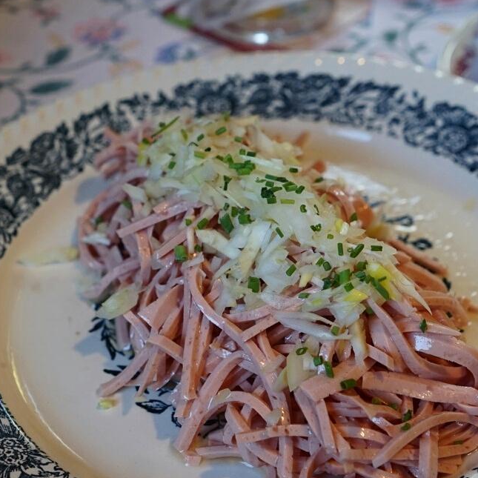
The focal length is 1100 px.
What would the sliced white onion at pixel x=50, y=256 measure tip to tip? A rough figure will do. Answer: 23 millimetres.
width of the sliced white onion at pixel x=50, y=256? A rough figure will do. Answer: 6 millimetres.
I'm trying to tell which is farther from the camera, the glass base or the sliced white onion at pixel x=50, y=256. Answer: The glass base.
